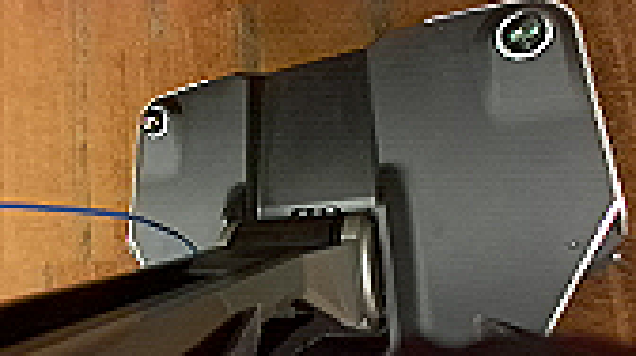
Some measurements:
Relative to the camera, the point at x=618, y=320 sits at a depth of 54.4 cm.
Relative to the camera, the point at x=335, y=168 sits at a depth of 46.3 cm.
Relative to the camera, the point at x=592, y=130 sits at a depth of 34.4 cm.
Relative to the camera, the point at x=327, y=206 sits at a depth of 45.5 cm.
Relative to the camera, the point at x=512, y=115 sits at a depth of 37.4 cm.
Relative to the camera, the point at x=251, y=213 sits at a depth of 47.7 cm.
